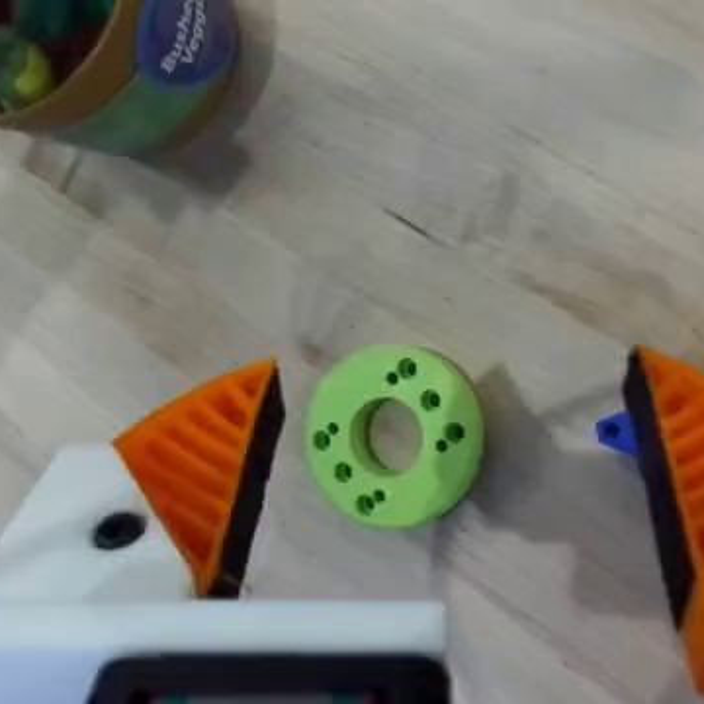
The lime-green disc at [394, 372] is how far from the camera?
Options: 56.9 inches | 13.6 inches | 6.7 inches | 27.8 inches
-> 13.6 inches
Teleop here, how wide is the lime-green disc at [394, 372] so I can set the jaws?
Options: 1.0 inches | 3.5 inches | 1.5 inches | 2.3 inches
-> 3.5 inches
